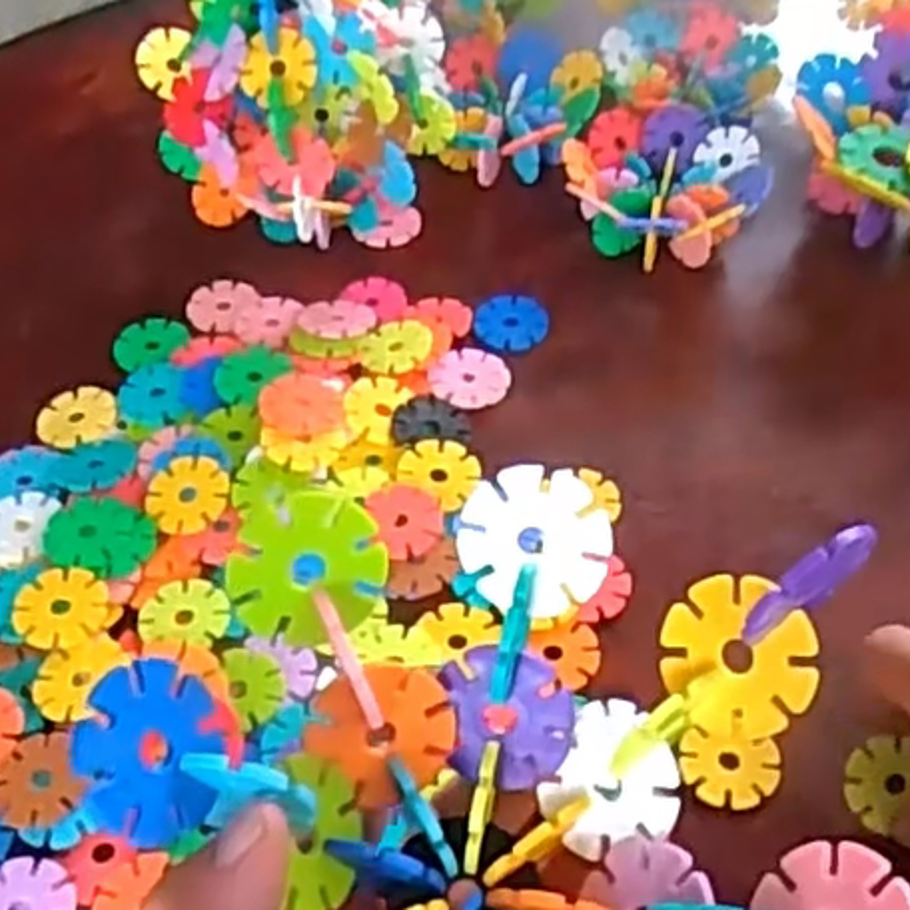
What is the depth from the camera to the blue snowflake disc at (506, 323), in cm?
54.5
